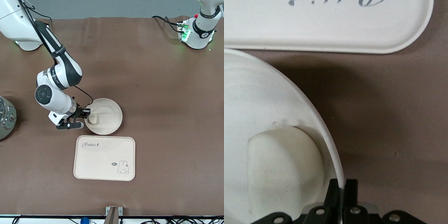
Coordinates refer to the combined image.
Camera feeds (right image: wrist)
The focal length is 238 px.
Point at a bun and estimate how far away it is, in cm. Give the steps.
Pixel: (285, 166)
Endpoints: (247, 173), (324, 173)
Size in pixels = 324 - 247 = 77 px
Actual size: about 5.3 cm
Depth = focal length * actual size / size in pixels = 238 * 5.3 / 77 = 16.4 cm
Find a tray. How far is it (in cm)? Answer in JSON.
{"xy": [253, 13], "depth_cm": 20.9}
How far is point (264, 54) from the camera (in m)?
0.219
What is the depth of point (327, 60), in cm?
20.3
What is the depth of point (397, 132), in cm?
20.0
